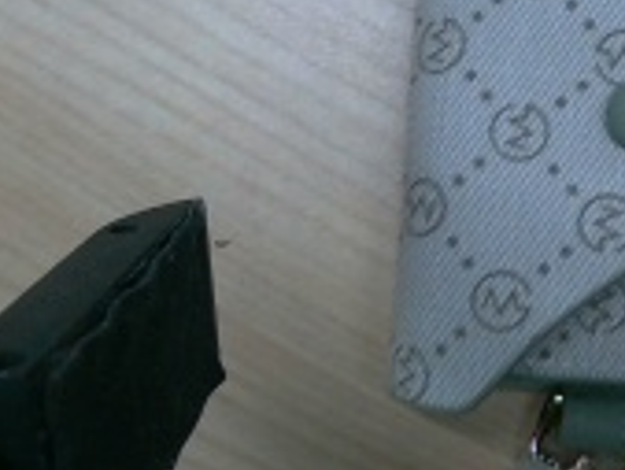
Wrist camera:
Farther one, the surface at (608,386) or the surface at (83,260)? It's the surface at (608,386).
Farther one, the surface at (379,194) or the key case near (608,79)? It's the surface at (379,194).
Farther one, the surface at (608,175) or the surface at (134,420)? It's the surface at (608,175).
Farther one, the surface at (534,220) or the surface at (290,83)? It's the surface at (290,83).
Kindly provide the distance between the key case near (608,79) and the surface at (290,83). 57 mm
